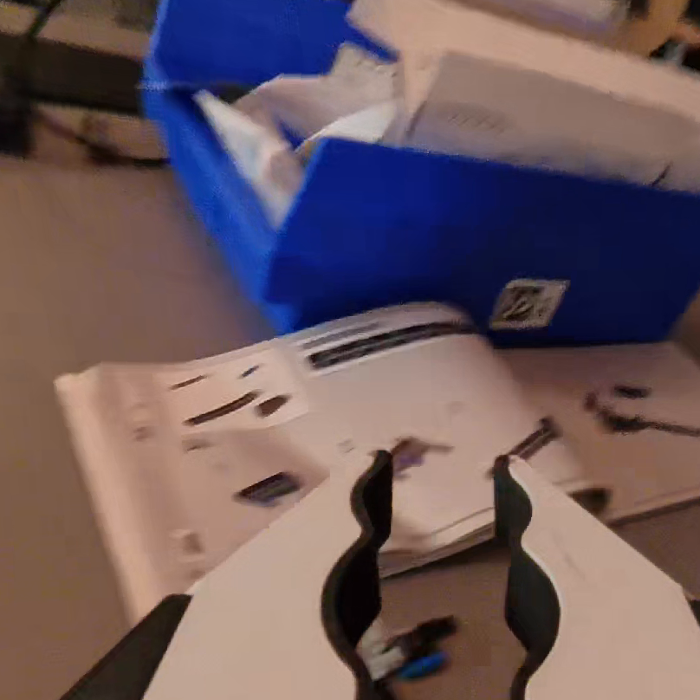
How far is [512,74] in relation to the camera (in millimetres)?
297

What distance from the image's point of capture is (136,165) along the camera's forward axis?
1.539 feet

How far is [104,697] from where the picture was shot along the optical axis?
7.7cm

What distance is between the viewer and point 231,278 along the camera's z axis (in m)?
0.393

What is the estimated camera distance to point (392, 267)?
337 mm

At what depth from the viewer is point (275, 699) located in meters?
0.074

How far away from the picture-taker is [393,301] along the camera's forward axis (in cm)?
35.1

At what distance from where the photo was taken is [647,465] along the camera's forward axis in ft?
1.099

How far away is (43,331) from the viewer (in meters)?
0.321
